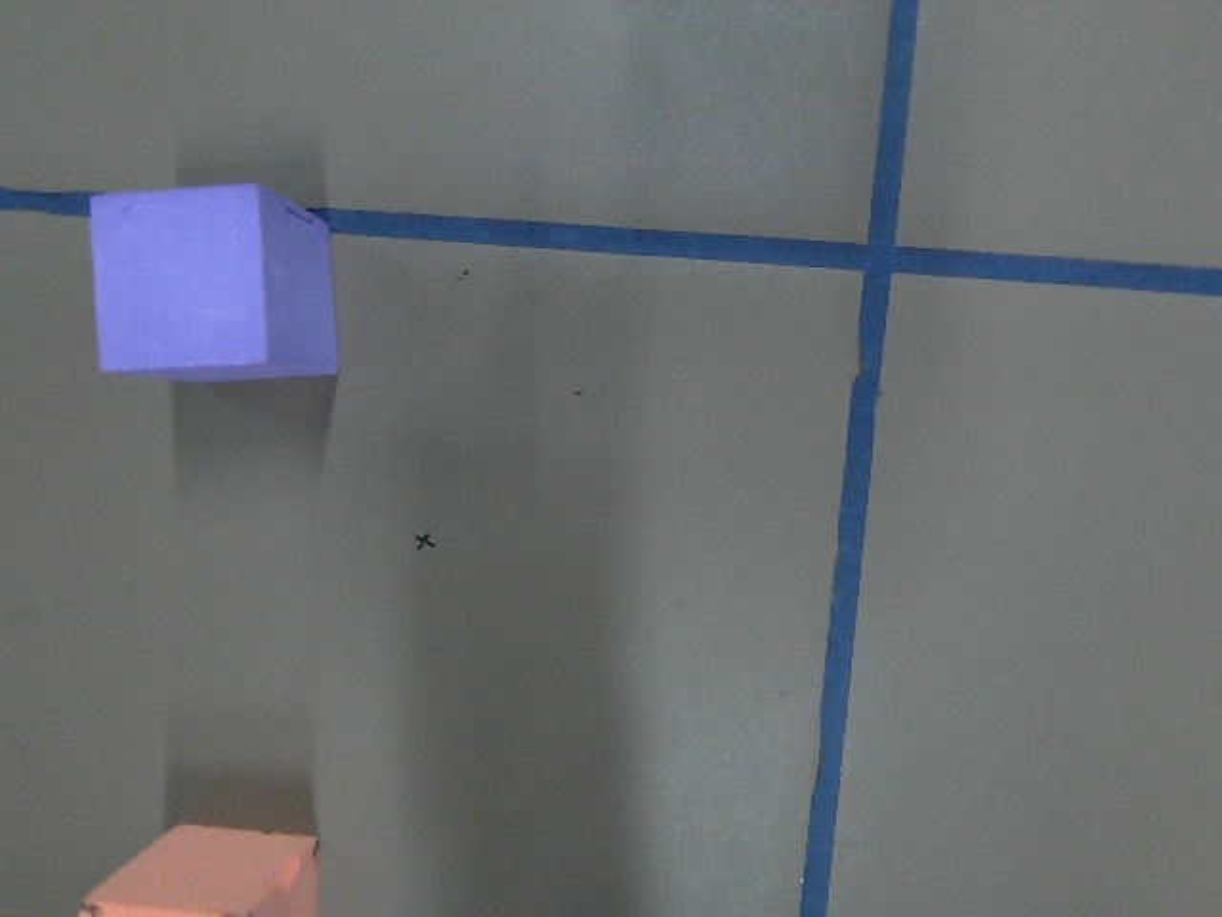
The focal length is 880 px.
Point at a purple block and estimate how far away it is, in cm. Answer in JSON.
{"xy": [210, 279], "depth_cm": 29.4}
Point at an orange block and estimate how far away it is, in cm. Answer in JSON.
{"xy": [203, 874], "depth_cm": 32.5}
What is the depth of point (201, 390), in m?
0.357
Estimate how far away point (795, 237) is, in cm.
33.7
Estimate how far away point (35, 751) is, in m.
0.367
